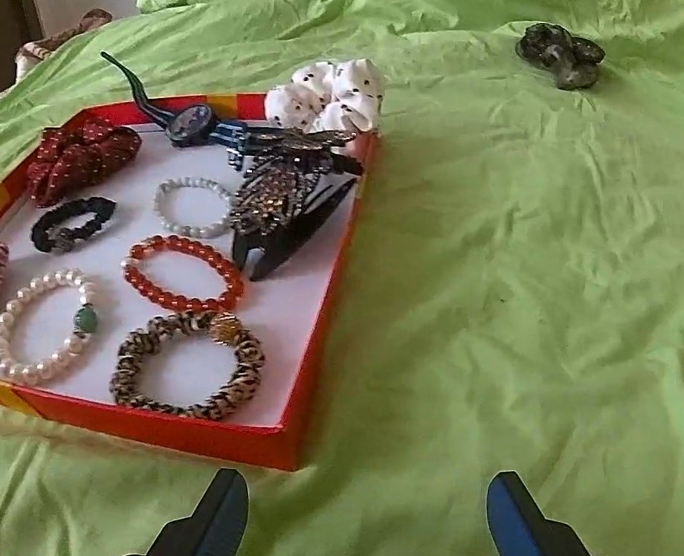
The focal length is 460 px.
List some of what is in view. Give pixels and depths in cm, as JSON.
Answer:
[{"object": "large hair clip", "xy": [285, 210], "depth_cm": 20.1}, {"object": "red tray", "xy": [285, 351], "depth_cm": 18.1}, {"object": "green bedspread", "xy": [598, 292], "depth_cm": 21.2}, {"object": "small dark hair clip", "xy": [560, 54], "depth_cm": 40.3}]

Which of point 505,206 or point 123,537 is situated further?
point 505,206

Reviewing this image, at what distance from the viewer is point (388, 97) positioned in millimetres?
377

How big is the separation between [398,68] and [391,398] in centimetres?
36.7

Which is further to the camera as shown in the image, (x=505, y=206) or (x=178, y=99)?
(x=178, y=99)

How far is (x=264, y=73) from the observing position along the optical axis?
0.431 meters

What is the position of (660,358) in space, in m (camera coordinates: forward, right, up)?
(0.177, 0.151, -0.032)

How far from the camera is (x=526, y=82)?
1.358 ft

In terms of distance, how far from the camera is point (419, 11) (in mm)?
519

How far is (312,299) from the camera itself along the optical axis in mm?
202

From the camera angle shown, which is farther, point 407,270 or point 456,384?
point 407,270

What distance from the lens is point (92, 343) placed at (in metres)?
0.185

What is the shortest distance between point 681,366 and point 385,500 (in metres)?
0.157

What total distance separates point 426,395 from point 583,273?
0.123m

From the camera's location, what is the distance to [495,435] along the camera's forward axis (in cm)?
15.2

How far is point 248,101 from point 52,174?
0.501ft

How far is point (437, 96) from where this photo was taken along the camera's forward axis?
1.241 feet

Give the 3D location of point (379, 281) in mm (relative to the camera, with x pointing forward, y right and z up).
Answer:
(215, 18, -2)
